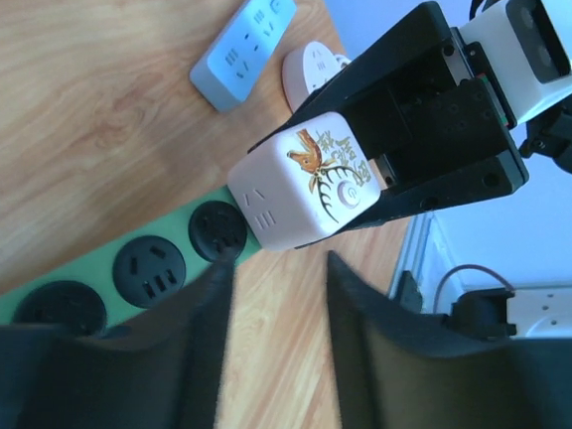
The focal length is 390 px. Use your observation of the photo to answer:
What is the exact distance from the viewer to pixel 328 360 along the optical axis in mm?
397

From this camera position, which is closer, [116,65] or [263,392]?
[116,65]

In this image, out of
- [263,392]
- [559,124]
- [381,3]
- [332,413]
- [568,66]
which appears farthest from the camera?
[381,3]

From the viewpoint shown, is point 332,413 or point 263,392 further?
point 332,413

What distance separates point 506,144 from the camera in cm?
19.5

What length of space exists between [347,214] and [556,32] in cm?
11.5

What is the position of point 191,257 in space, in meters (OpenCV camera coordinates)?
(-0.050, 0.023, 0.203)

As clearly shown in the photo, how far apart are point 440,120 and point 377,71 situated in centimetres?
4.5

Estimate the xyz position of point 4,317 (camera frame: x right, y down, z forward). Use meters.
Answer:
(-0.111, 0.040, 0.150)

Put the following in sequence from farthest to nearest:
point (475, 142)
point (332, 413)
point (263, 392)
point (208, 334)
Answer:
point (332, 413), point (263, 392), point (475, 142), point (208, 334)

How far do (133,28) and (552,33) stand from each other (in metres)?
0.254

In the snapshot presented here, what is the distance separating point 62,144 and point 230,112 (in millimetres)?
154

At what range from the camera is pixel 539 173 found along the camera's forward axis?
24.91 inches

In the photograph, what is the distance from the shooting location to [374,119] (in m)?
0.243

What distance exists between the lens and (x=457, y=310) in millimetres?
480

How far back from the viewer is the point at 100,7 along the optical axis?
254mm

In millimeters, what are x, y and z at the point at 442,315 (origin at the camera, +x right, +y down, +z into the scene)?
(202, 130, 502)

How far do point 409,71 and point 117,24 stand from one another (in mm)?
198

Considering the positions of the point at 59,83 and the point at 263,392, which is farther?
the point at 263,392

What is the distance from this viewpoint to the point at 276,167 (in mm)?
185

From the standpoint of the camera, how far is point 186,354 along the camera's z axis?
0.231 ft

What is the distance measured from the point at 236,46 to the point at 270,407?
0.301 metres

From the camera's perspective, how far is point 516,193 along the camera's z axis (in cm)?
66.9
